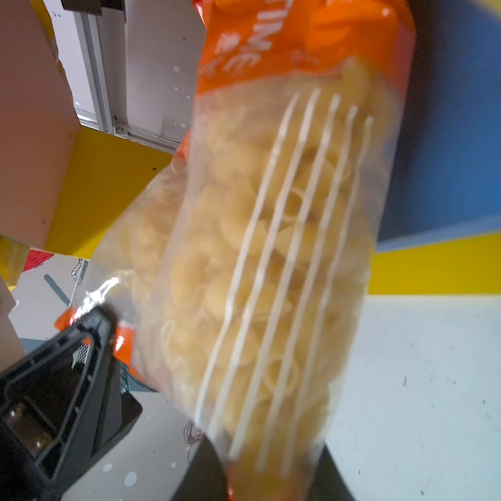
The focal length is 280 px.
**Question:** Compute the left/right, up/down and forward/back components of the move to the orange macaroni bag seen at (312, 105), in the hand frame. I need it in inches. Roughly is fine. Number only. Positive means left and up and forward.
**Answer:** (-1, +3, +1)

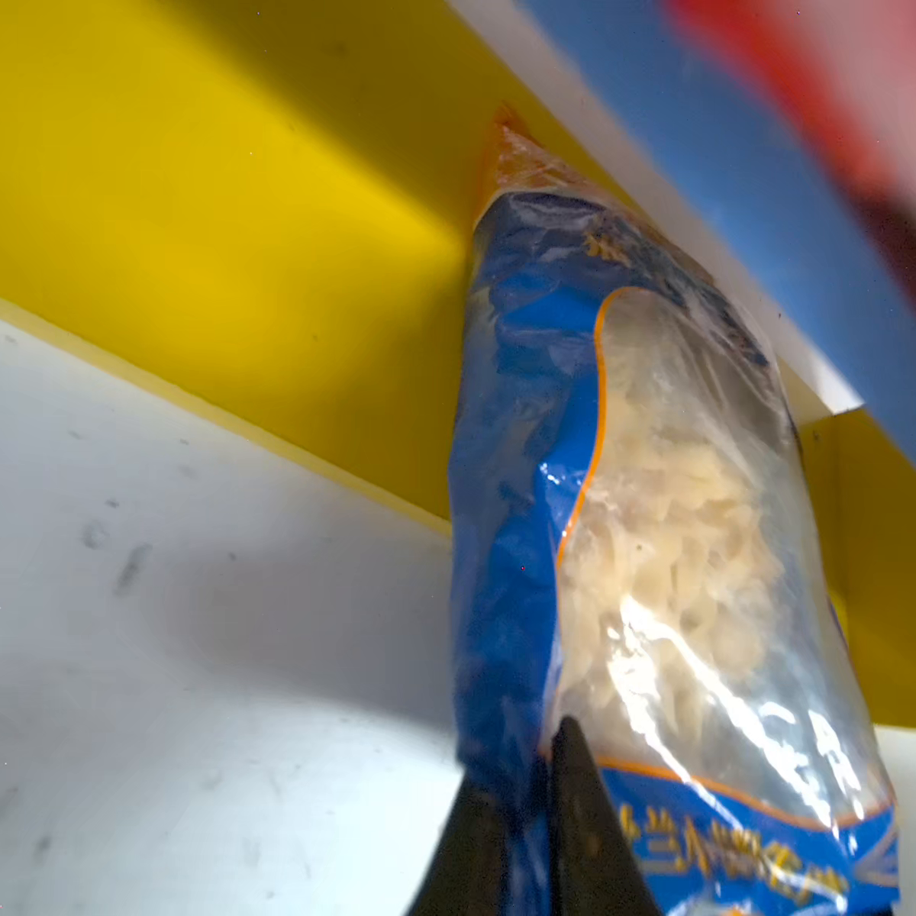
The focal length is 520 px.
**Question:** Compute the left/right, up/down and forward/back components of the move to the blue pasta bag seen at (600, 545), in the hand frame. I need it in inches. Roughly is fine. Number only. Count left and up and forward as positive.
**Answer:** (-1, +1, +1)

